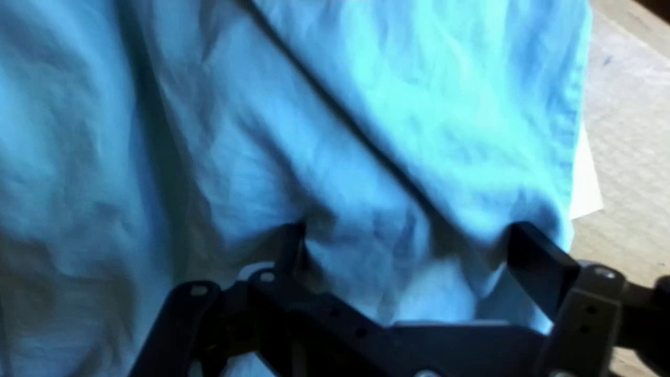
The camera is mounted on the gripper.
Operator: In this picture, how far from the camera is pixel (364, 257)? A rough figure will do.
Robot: 6 inches
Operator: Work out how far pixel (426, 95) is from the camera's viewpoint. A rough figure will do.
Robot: 5 inches
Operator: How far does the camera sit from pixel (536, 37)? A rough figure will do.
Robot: 5 inches
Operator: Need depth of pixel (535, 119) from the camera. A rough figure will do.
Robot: 6 inches
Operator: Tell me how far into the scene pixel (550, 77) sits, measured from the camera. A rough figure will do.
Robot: 6 inches
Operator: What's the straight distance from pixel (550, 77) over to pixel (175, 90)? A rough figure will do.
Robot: 5 inches
